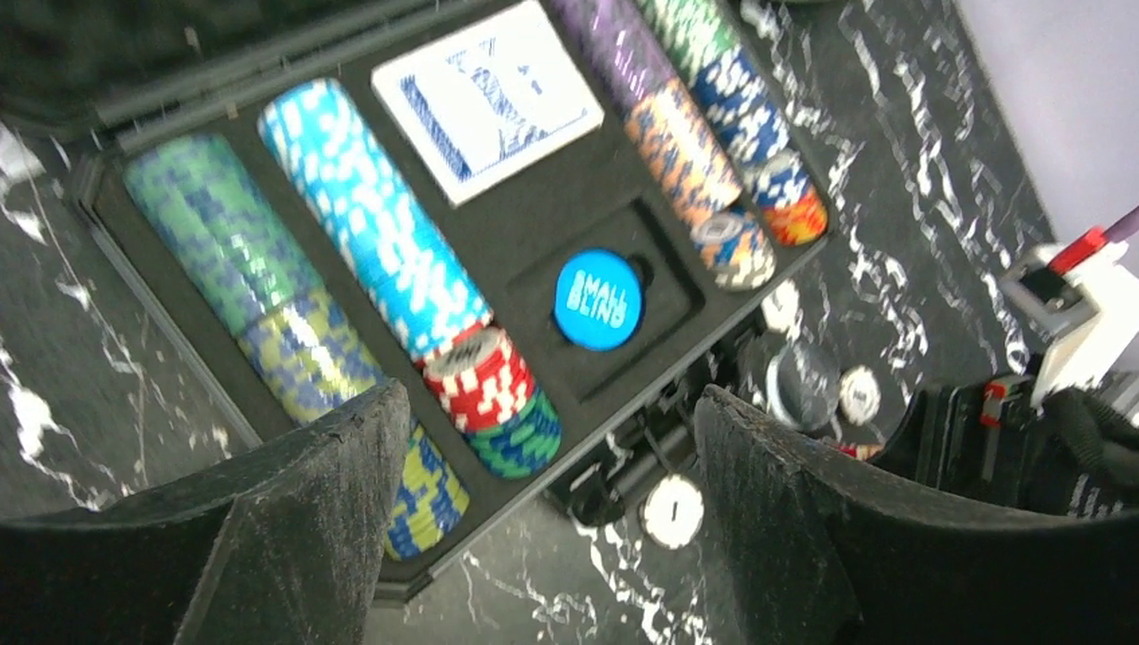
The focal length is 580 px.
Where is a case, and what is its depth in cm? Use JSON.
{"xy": [128, 73], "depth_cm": 21.9}
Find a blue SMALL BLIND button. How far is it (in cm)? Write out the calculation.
Pixel: (599, 301)
Edge pixels: (589, 349), (608, 251)
Apparent size = √((608 − 589)² + (349 − 251)²) = 100 px
True size ≈ 5.2 cm
Distance = focal length × true size / apparent size = 580 × 5.2 / 100 = 30.2 cm
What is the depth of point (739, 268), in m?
0.30
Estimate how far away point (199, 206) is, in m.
0.21
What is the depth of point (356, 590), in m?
0.11
